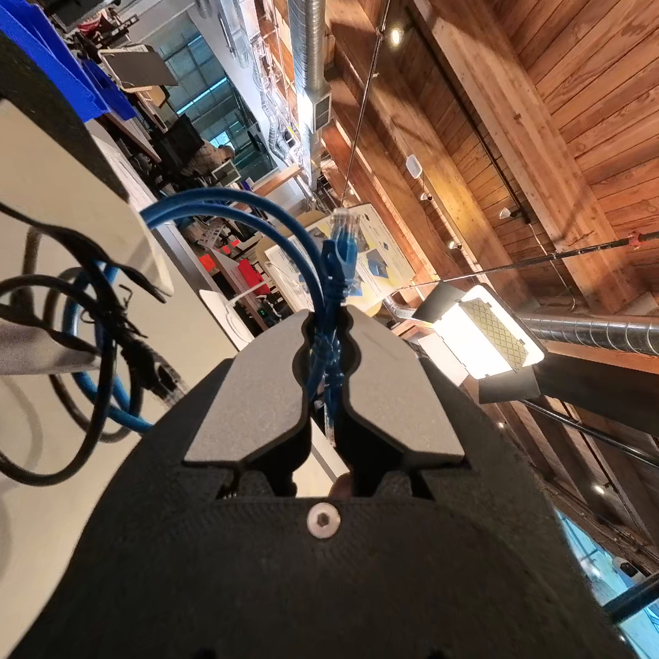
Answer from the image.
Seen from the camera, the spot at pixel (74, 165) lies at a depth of 10 centimeters.
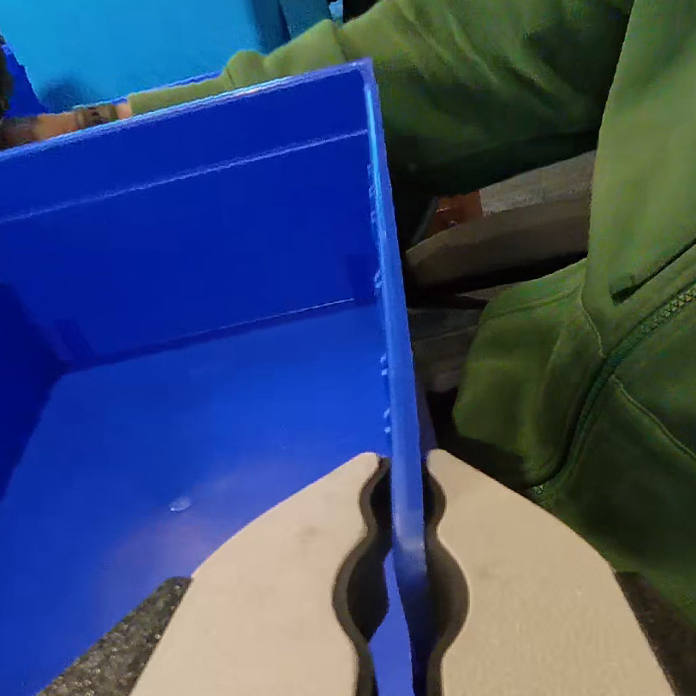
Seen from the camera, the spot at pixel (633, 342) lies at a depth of 32 centimeters.
